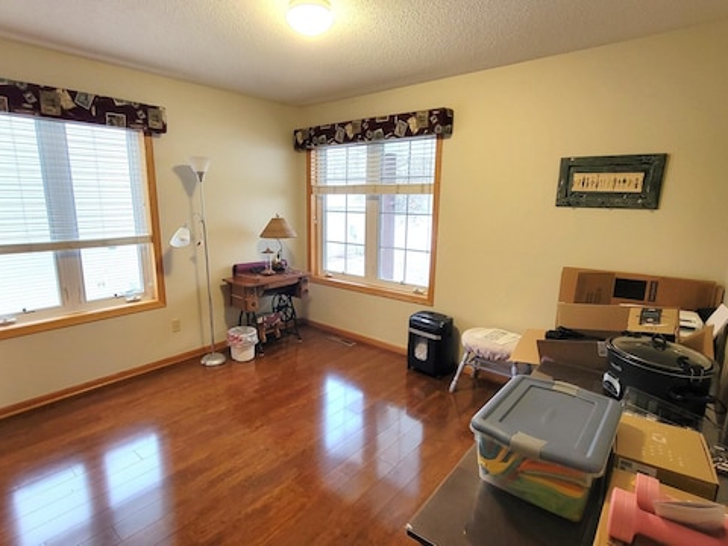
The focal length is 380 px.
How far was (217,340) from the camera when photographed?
364 centimetres

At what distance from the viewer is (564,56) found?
101 inches

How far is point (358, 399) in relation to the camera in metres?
2.83

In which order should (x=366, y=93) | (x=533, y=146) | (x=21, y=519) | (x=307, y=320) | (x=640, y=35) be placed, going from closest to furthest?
(x=21, y=519) < (x=640, y=35) < (x=533, y=146) < (x=366, y=93) < (x=307, y=320)

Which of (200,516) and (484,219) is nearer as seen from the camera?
(200,516)

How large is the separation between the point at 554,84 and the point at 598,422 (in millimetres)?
2448

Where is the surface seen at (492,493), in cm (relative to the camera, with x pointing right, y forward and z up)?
(31, 96, -54)

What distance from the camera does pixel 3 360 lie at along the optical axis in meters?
2.34

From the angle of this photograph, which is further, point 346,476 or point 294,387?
point 294,387

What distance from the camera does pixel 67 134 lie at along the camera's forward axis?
2499 millimetres

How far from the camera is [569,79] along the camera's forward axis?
2571mm

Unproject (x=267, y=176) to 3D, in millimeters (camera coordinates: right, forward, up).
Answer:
(-1014, 3869, 1000)

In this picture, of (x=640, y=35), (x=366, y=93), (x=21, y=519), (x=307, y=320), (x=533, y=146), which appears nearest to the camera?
(x=21, y=519)

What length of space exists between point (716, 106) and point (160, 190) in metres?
3.68

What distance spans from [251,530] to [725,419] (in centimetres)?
195

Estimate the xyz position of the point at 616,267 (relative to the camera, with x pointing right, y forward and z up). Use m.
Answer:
(1.60, 2.54, 0.03)

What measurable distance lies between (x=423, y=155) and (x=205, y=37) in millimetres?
1872

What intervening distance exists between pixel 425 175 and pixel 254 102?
1.83 m

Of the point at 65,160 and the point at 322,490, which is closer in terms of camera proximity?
the point at 322,490

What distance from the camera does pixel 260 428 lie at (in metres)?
2.41

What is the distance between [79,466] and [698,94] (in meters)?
3.96

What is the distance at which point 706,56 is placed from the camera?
216cm

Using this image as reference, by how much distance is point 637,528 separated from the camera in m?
0.74
